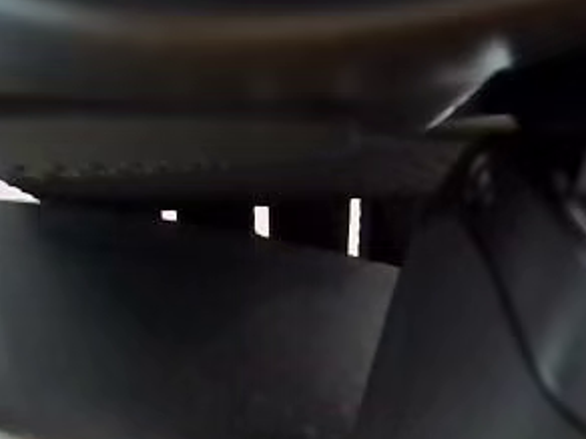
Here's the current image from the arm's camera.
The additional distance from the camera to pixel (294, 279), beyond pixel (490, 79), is four centimetres.
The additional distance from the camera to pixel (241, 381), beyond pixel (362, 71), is four centimetres.
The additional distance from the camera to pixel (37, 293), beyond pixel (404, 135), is three centimetres.
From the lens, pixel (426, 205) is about eight centimetres away.
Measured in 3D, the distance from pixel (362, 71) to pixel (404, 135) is one centimetre.
